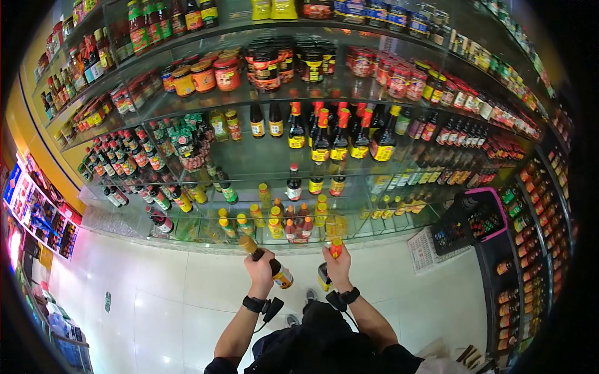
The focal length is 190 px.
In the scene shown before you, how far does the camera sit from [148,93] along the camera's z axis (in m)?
0.512

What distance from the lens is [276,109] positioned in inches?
29.10

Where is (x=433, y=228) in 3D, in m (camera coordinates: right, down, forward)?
(1.148, 0.438, 1.185)

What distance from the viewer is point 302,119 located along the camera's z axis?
784 mm

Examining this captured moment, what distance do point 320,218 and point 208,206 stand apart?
65.0cm

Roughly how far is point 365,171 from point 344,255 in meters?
0.523

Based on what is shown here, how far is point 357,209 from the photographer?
1.255m

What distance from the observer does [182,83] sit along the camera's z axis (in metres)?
0.463

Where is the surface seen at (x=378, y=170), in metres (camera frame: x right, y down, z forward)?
(0.424, -0.021, 0.859)

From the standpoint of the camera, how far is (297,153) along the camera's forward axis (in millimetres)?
807

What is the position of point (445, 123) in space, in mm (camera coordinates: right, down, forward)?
(785, -261, 713)

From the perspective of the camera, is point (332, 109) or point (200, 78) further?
point (332, 109)

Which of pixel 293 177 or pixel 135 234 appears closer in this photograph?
pixel 293 177

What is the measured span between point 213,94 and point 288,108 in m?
0.329

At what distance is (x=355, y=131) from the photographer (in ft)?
2.342

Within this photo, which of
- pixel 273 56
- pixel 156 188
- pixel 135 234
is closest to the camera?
pixel 273 56

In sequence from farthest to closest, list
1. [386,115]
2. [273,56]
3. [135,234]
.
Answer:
[135,234]
[386,115]
[273,56]

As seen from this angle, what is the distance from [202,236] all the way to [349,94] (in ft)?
4.387

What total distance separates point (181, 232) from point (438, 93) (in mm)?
1780

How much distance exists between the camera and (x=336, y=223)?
53.68 inches

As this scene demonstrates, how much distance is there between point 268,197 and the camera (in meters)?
1.215

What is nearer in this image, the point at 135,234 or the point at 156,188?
the point at 156,188

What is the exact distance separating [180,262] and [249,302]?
1.352m
